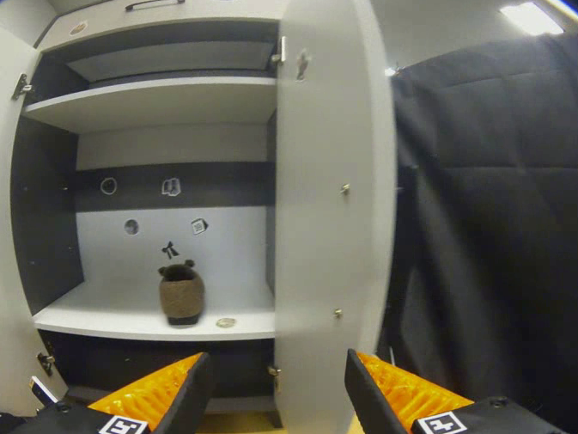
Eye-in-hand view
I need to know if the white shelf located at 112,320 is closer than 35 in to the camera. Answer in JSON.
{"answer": true}
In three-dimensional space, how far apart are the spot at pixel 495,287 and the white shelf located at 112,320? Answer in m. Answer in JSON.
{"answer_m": 0.997}
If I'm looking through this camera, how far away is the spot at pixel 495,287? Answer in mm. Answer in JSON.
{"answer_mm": 656}
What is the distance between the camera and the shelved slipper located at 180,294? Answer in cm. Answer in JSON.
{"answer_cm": 38.8}
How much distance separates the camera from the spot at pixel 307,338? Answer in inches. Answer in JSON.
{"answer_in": 10.2}
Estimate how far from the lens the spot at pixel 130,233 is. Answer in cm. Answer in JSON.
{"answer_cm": 58.9}
